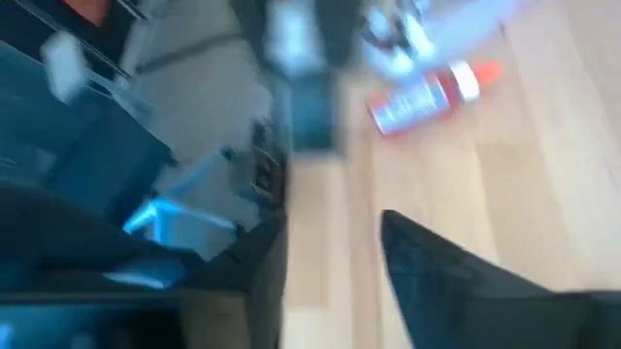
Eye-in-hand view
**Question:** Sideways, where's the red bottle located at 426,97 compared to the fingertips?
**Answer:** 93 mm right

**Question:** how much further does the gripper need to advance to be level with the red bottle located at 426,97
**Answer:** 190 mm

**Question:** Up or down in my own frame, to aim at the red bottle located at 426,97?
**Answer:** up

